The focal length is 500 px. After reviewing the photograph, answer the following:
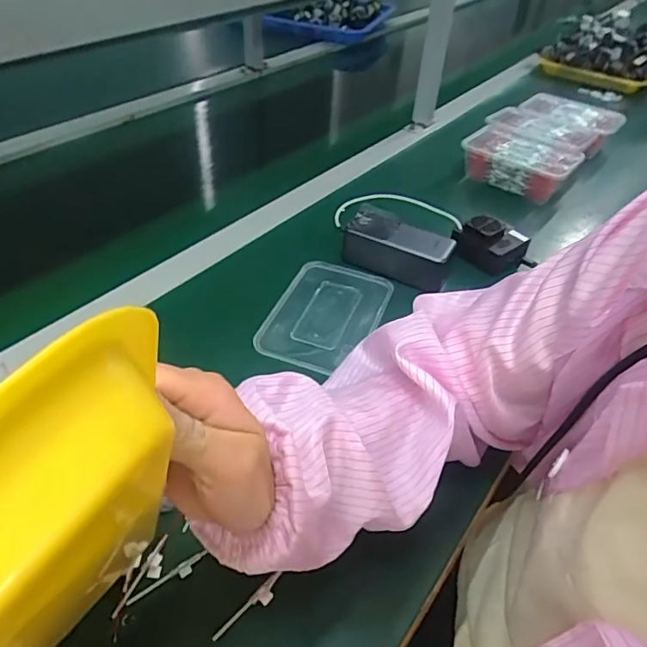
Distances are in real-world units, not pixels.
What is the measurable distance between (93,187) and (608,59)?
1.153 m

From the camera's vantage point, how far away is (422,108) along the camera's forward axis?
938 mm

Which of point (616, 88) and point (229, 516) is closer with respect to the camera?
point (229, 516)

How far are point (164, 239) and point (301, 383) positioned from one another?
0.698 meters

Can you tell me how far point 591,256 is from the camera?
279 millimetres

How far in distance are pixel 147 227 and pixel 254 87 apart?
0.425 meters

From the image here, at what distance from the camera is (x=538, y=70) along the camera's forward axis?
4.023 feet

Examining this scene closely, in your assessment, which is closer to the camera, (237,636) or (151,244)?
(237,636)

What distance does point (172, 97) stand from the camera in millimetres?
976

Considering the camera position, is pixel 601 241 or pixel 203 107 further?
pixel 203 107

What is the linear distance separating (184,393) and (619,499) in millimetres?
214

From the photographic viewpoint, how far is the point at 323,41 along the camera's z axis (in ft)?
4.253

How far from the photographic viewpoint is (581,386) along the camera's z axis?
0.959 ft

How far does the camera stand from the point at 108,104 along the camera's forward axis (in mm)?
913

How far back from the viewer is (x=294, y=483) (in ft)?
0.817

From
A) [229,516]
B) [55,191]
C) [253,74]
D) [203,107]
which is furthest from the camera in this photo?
[253,74]

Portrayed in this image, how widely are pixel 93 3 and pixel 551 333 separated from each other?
20.99 inches

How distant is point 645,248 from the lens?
25.0cm

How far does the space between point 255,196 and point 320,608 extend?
821 millimetres

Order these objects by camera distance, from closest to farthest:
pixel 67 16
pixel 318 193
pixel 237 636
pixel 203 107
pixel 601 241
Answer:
pixel 601 241, pixel 237 636, pixel 67 16, pixel 318 193, pixel 203 107

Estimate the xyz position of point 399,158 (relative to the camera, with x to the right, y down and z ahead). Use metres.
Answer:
(0.128, -0.276, 0.840)

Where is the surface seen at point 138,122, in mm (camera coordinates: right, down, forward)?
(-337, -365, 912)

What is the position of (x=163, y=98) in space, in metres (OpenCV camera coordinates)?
(-0.309, -0.433, 0.965)
